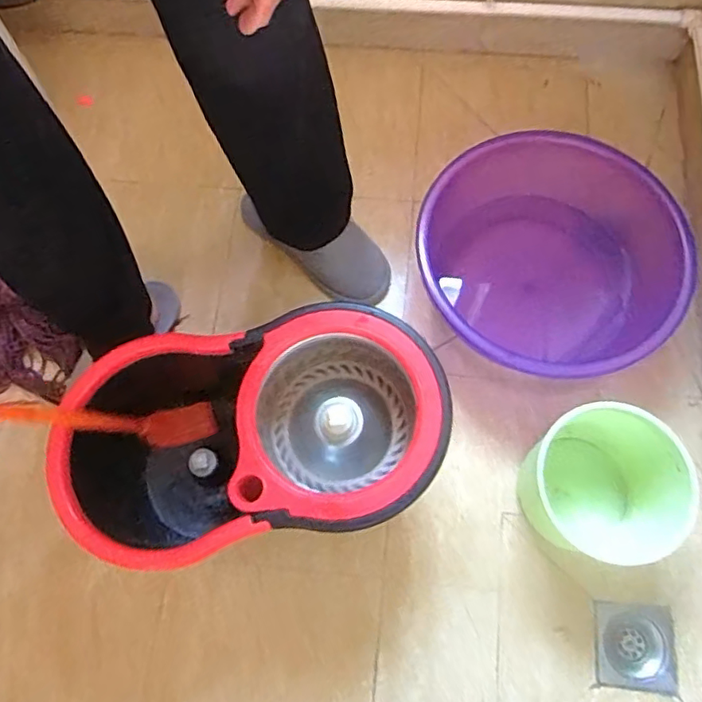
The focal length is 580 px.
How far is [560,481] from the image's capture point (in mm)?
794

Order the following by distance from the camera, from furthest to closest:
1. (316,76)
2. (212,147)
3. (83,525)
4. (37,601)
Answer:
(212,147) → (37,601) → (316,76) → (83,525)

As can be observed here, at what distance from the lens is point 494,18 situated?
104.4 cm

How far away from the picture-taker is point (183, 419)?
785mm

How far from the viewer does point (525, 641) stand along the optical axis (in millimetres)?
730

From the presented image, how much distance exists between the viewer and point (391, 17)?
40.76 inches

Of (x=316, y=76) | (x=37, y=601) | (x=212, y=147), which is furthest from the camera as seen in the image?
(x=212, y=147)

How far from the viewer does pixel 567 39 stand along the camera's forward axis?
1042 mm

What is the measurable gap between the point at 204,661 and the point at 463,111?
0.96m

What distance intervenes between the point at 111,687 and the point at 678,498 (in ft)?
2.38

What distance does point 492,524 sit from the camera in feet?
2.57

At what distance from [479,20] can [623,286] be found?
21.95 inches

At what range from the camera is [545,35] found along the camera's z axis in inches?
41.09

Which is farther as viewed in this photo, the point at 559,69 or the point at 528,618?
the point at 559,69

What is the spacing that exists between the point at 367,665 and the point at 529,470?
13.00 inches

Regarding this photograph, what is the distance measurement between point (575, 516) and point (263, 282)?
571 millimetres

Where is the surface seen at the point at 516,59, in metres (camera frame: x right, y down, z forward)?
(0.302, -0.534, 1.048)

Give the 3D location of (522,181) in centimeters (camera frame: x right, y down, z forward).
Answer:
(28.9, -28.7, 96.7)

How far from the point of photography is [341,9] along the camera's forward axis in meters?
1.02

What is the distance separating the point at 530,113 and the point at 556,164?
0.16 m

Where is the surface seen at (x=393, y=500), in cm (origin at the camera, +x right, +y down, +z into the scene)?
(4.4, 15.4, 59.7)

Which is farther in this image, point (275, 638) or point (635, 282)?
point (635, 282)

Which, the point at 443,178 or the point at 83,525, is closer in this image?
the point at 83,525
